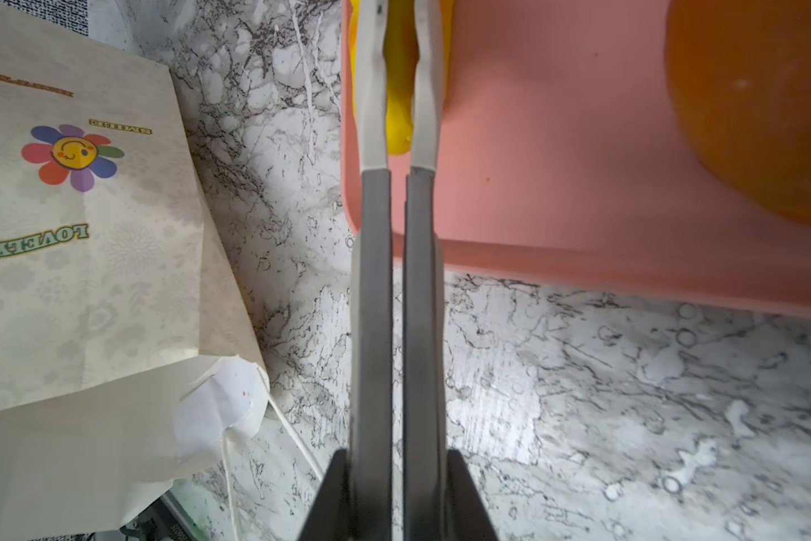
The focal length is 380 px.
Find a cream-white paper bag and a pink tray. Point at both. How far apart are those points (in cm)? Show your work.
Cream-white paper bag: pixel (63, 305), depth ≈ 17.4 cm
Pink tray: pixel (578, 195), depth ≈ 13.4 cm
Difference across the image ≈ 22.4 cm
Depth difference = 17.4 - 13.4 = 4.0 cm
Straight-line distance = sqrt(difference across the image^2 + depth difference^2) = sqrt(22.4^2 + 4.0^2) = 22.8 cm
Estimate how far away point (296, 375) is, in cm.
24.5
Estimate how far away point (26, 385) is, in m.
0.158
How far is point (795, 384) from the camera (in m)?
0.107
